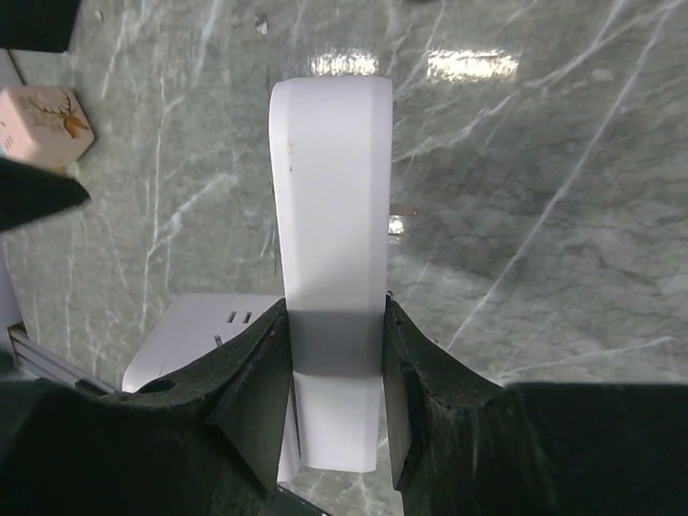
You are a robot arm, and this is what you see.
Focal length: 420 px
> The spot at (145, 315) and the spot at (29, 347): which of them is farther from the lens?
the spot at (29, 347)
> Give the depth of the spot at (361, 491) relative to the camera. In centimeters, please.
about 36.6 centimetres
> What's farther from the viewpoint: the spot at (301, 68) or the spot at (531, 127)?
the spot at (301, 68)
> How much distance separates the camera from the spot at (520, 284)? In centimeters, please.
about 24.1 centimetres
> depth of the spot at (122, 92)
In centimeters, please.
about 36.2 centimetres
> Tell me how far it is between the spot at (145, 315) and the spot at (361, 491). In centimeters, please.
about 28.6 centimetres
